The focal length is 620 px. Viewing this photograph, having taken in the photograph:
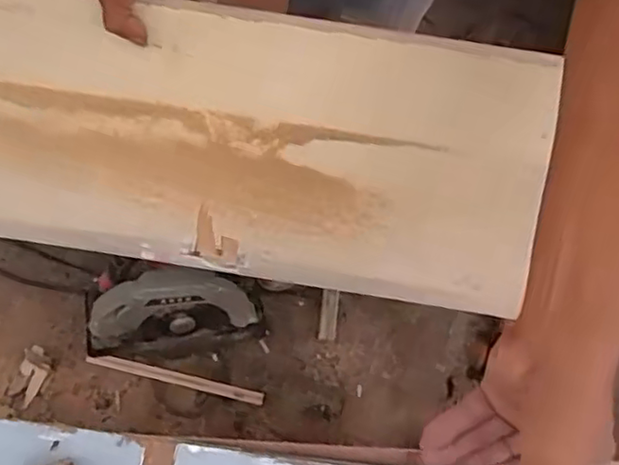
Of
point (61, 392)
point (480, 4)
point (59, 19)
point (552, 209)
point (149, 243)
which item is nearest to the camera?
point (552, 209)

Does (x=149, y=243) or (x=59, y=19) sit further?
(x=149, y=243)

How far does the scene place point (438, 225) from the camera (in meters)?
0.60

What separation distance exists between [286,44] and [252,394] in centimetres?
70.0

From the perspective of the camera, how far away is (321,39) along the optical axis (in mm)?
475

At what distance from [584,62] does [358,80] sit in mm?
193

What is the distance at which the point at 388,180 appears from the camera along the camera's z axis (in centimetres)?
57.2

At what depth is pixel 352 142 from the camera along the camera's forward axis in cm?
54.6

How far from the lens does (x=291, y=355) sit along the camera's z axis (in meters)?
1.07

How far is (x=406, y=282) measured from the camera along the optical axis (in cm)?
67.7

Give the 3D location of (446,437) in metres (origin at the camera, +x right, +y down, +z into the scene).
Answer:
(0.086, 0.131, 0.417)

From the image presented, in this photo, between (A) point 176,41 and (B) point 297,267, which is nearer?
(A) point 176,41

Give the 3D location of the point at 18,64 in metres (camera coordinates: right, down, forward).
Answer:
(-0.251, -0.145, 0.500)

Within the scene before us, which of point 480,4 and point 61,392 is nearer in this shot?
point 61,392

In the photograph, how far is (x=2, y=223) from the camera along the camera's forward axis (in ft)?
1.93

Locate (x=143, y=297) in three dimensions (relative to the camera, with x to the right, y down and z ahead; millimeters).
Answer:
(-239, 92, 865)

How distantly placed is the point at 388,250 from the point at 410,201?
0.07 m

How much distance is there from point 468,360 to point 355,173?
618 mm

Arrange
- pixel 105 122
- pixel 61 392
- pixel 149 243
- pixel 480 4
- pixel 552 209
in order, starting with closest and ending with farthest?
pixel 552 209 → pixel 105 122 → pixel 149 243 → pixel 61 392 → pixel 480 4

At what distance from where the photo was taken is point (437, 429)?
0.42m

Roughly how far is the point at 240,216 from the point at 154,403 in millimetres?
535

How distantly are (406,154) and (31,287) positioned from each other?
0.75 meters

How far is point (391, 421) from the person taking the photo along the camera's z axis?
104.0 cm
